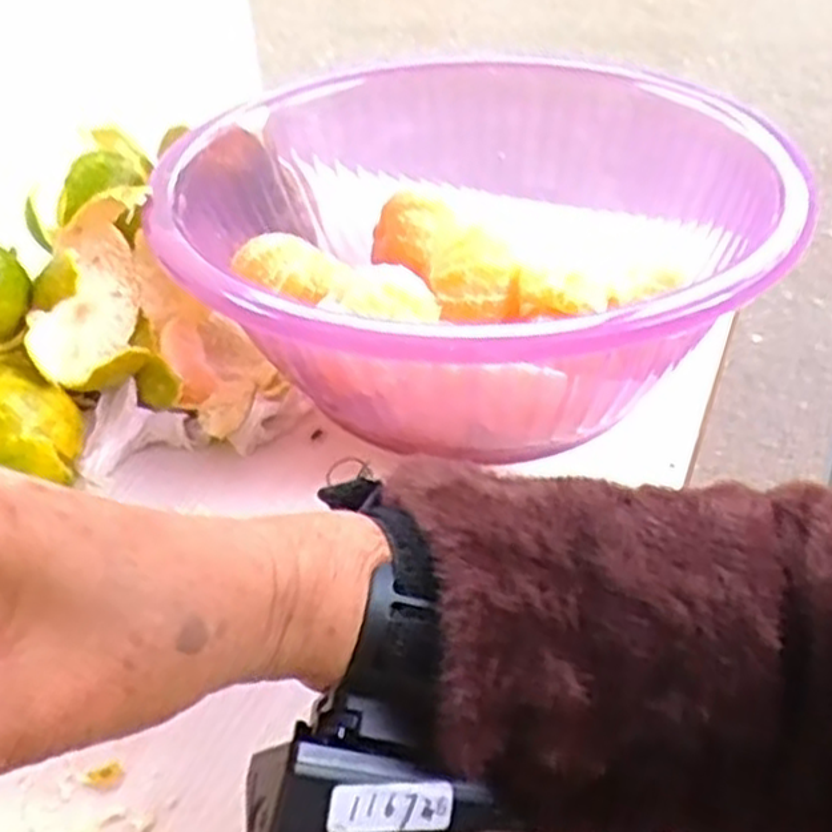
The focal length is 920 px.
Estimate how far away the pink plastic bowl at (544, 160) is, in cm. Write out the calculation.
Edges: (146, 235), (812, 235)
Physical size ≈ 36.7 cm
Size in pixels = 812 - 146 = 666 px
Distance = focal length * physical size / size in pixels = 920 * 36.7 / 666 = 50.7 cm
